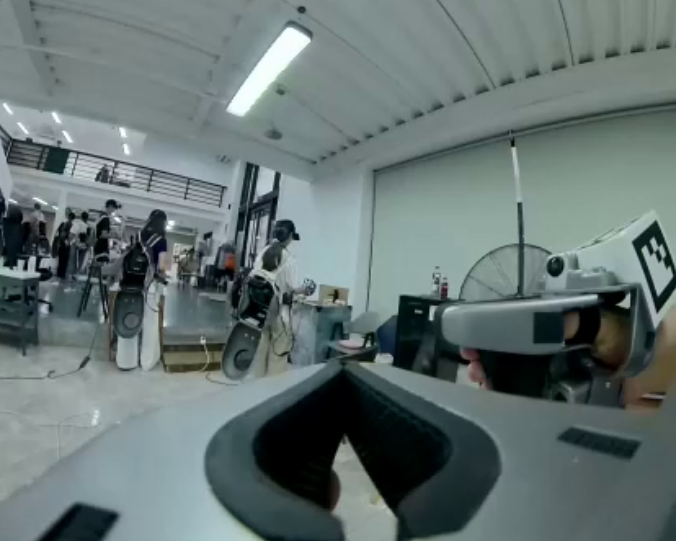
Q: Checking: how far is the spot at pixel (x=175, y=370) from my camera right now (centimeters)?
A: 208.6 centimeters or so.
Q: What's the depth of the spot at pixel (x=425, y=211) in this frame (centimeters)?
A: 247.2 centimeters or so.
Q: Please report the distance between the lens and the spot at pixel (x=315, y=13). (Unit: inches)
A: Approximately 43.0 inches.
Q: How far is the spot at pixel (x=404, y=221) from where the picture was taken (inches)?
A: Depth: 105.8 inches.
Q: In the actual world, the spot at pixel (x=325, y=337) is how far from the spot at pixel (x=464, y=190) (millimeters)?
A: That's roughly 2080 millimeters.
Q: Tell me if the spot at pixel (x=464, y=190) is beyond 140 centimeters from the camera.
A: yes
